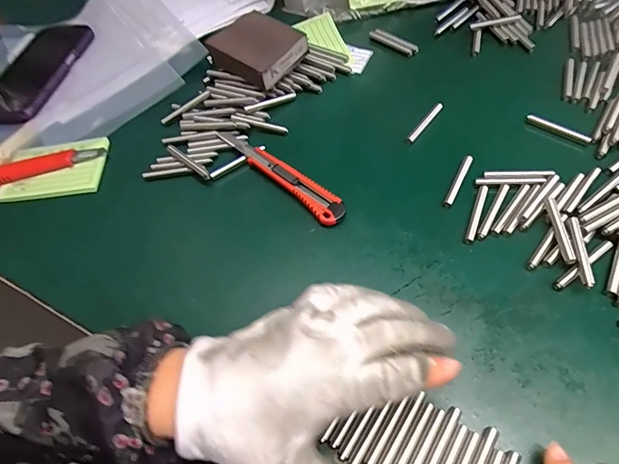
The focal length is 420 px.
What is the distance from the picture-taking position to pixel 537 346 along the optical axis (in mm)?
280

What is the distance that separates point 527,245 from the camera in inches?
12.71

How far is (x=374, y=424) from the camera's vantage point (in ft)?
0.853

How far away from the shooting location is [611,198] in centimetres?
32.8

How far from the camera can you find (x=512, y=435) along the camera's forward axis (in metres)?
0.249

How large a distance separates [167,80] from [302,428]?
0.396 meters

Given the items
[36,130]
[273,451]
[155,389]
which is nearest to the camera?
[273,451]

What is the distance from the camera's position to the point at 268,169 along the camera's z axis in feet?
1.269

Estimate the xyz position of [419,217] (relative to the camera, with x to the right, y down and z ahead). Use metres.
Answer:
(0.094, -0.012, 0.354)

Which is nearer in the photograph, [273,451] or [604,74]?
[273,451]

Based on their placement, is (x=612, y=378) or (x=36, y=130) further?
(x=36, y=130)

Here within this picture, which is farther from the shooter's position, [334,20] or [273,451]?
[334,20]

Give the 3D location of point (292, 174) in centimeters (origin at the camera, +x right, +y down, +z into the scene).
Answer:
(-1.4, -5.0, 38.0)

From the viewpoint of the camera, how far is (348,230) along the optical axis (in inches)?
14.05

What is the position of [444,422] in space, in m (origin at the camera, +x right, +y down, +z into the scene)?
(0.085, 0.119, 0.256)

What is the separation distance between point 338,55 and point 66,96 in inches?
12.22

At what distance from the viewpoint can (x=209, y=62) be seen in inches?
18.97

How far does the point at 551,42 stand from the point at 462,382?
1.299 ft

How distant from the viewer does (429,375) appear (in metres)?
0.214

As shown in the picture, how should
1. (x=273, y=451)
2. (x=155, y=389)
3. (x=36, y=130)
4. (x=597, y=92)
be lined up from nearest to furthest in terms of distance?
1. (x=273, y=451)
2. (x=155, y=389)
3. (x=597, y=92)
4. (x=36, y=130)

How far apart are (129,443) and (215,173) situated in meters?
0.249

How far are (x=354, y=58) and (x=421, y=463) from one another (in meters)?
0.408

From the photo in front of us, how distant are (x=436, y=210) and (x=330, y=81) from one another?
20.0cm
